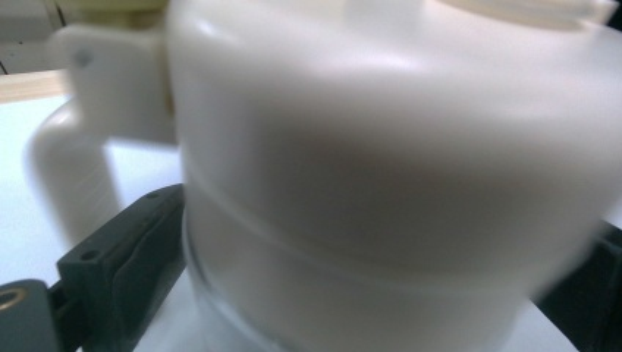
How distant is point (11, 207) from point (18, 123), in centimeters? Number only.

7.7

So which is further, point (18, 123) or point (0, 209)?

point (18, 123)

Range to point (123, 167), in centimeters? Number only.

17.7

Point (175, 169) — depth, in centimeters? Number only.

18.3

